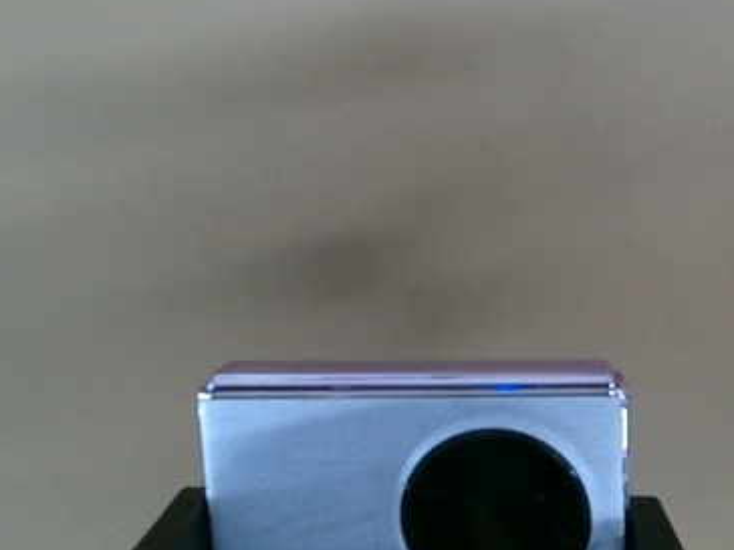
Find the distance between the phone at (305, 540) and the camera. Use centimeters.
14.2cm.

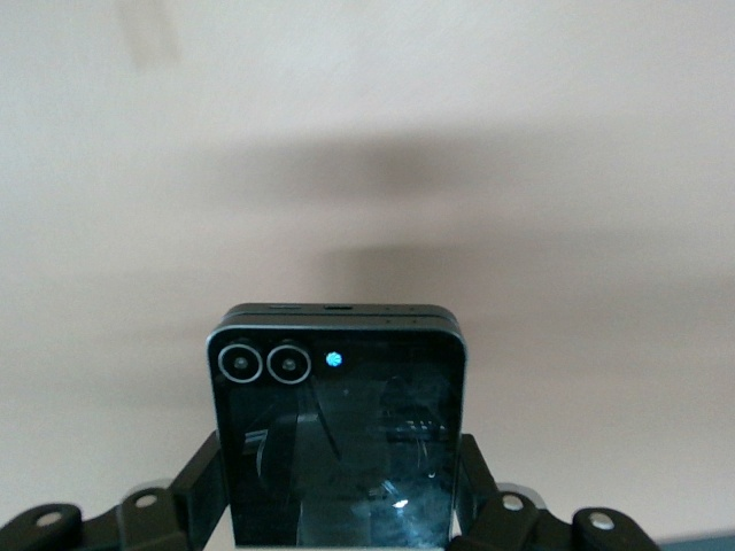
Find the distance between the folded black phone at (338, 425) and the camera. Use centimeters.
12.7cm.

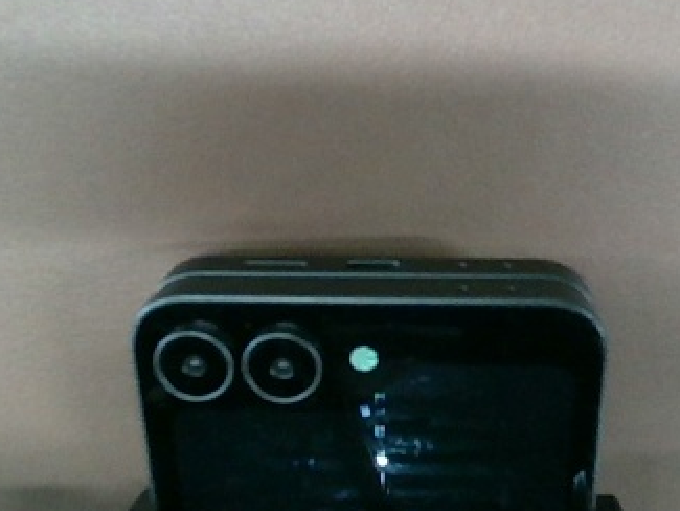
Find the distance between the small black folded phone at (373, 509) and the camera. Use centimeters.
13.6cm.

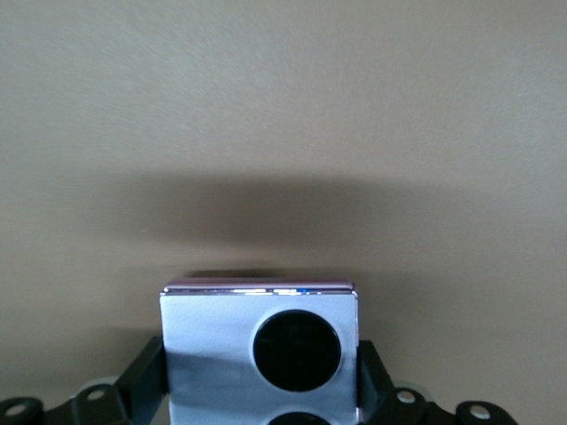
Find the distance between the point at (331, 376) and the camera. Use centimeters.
13.0cm.

